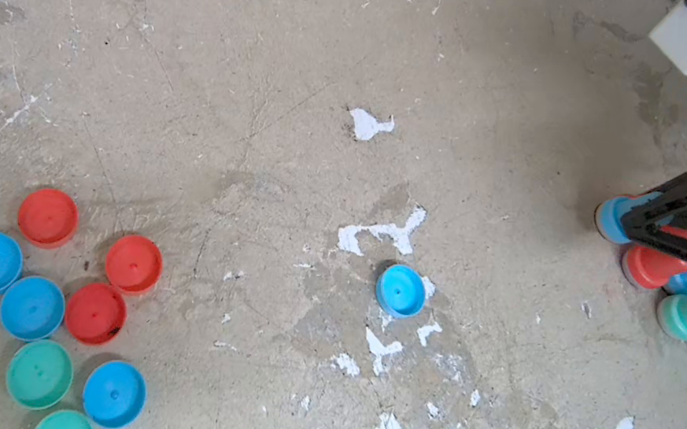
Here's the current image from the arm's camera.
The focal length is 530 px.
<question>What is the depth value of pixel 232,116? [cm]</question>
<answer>29.4 cm</answer>
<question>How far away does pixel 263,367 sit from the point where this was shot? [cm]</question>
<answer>25.5 cm</answer>
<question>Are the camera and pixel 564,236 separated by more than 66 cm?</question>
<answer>No</answer>
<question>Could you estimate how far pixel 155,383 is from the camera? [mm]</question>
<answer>231 mm</answer>
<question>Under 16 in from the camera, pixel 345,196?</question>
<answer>Yes</answer>
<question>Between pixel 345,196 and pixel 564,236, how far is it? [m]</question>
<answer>0.151 m</answer>
